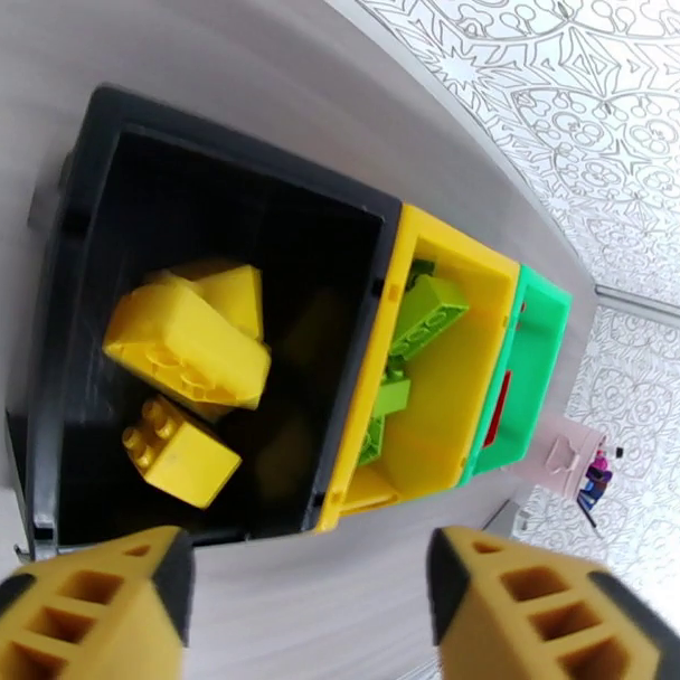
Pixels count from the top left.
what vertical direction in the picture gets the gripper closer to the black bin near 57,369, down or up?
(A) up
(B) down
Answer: (A)
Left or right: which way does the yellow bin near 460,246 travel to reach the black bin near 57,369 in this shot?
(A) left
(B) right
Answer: (A)
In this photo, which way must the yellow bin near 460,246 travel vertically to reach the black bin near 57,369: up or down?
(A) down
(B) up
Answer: (A)
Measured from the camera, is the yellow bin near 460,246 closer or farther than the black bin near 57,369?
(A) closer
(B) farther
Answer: (B)
